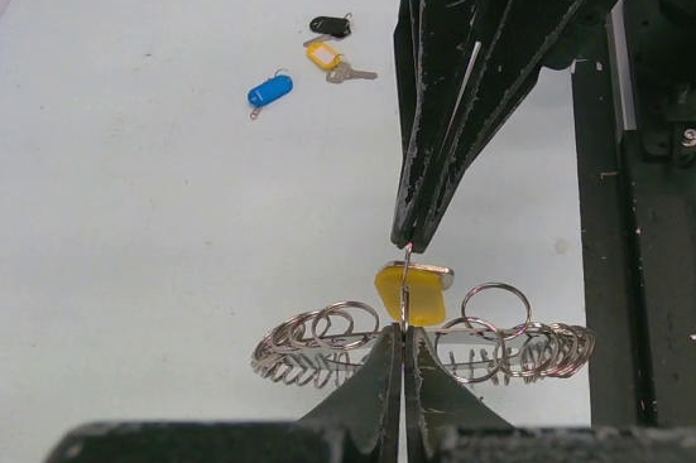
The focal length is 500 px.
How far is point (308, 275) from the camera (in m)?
0.418
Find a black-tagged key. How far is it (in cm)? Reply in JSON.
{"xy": [324, 24], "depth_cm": 53.7}
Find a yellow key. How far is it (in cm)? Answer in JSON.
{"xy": [321, 54], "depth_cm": 52.0}
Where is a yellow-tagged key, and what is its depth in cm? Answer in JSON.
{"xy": [427, 281], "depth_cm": 16.7}
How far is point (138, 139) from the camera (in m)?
0.512
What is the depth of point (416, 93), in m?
0.135
